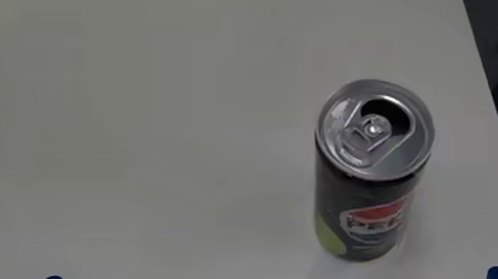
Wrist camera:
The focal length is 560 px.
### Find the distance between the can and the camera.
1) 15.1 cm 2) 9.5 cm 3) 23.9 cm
3

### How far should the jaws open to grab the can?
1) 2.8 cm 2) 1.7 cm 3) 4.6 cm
3

